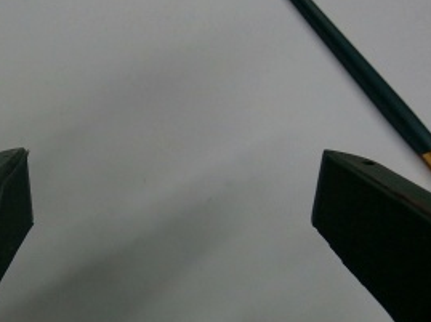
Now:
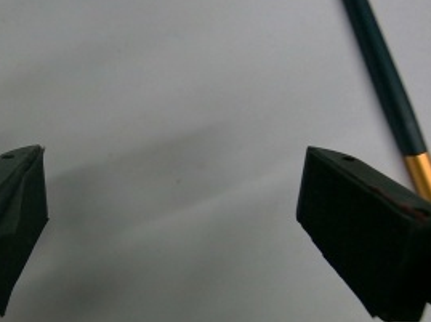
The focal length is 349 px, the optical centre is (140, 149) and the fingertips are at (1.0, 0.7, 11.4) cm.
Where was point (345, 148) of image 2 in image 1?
[358, 150]
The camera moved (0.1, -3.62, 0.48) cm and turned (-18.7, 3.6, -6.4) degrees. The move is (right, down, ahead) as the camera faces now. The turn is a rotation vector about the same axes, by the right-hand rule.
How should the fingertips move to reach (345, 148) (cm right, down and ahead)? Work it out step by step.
Match in image 1: (358, 150)
Lens distortion: small
With the camera's turn undone = (358, 150) rotated by (18.7, -3.6, 6.4) degrees = (342, 58)
Parallax in y = 58 - 148 = -90 px
Pixels from centre = 58 - 149 = -91 px
Depth = (focal length · move down - pixels from centre · move ahead) / parallax = (349 · (-3.62) - (-91) · 0.48) / (-90) = (-1263.38 - (-43.68)) / (-90) = -1219.7 / (-90) = 13.6 cm
Right of the camera = (x - centre x) · depth / focal length = (345 - 140) · 13.6 / 349 = 8.0 cm
Down from the camera = (y - centre y) · depth / focal length = (148 - 149) · 13.6 / 349 = 0.0 cm
Offset = (right, down, depth) - fingertips = (8.0, 0.0, 13.6) - (1.0, 0.7, 11.4) = (7.0, -0.7, 2.2) cm
Between the fingers? no
